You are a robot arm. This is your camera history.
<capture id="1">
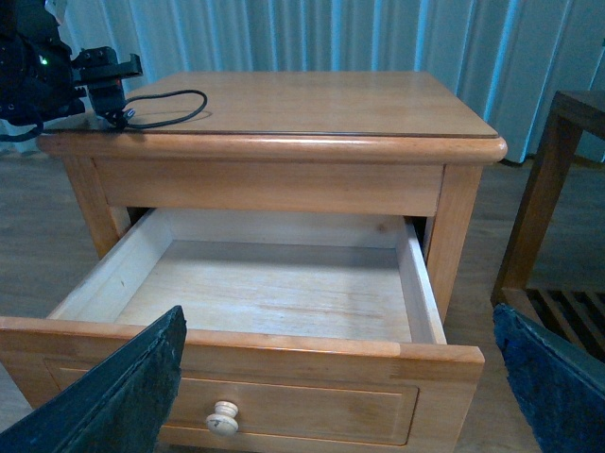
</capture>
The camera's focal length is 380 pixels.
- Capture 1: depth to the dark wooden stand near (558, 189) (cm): 72.2
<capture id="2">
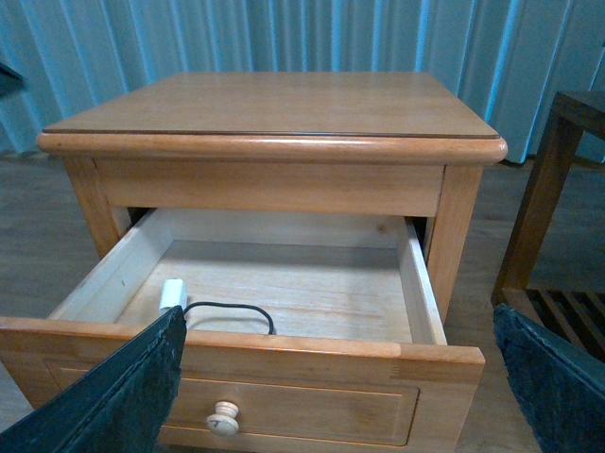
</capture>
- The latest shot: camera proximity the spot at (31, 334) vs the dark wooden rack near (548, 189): spot at (31, 334)
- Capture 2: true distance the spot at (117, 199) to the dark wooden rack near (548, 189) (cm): 75.6
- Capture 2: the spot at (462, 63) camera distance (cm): 156.6
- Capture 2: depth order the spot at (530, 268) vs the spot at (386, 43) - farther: spot at (386, 43)
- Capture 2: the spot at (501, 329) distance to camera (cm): 9.6
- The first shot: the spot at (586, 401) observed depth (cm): 6.9
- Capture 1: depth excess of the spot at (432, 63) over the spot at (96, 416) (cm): 150.9
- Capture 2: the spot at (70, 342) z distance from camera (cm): 27.7
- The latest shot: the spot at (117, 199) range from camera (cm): 43.4
